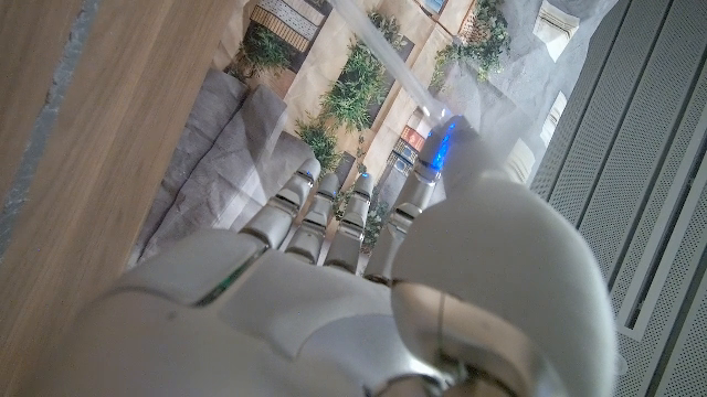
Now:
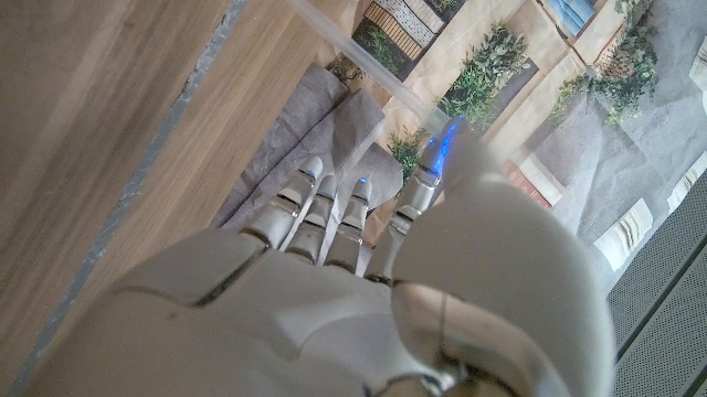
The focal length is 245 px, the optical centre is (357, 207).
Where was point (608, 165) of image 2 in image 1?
[488, 116]
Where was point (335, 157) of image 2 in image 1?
[252, 151]
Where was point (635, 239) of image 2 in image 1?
[525, 174]
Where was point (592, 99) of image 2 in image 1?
[463, 63]
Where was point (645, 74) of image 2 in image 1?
[500, 36]
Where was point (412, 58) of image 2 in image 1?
[302, 51]
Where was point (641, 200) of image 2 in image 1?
[519, 139]
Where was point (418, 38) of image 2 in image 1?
[303, 32]
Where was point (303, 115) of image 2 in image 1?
[211, 118]
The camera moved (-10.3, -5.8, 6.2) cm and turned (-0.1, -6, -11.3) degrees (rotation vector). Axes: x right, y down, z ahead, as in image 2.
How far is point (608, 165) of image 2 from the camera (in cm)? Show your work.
In image 1: (488, 116)
Lens distortion: small, but non-square pixels can throw off triangulation
Depth by eye ≈ 52.8 cm
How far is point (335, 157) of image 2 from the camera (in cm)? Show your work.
In image 1: (252, 151)
Lens distortion: small
Without the rotation = (252, 151) rotated by (0.1, 6, 11.3) degrees = (293, 136)
Disparity in x = 293 - 335 = -42 px
Pixels from centre = 293 - 357 = -64 px
Depth = (focal length × move right - pixels from centre × move ahead) / disparity = (245 × (-10.3) - (-64) × 6.2) / (-42) = (-2523.5 - (-396.8)) / (-42) = -2126.7 / (-42) = 50.6 cm
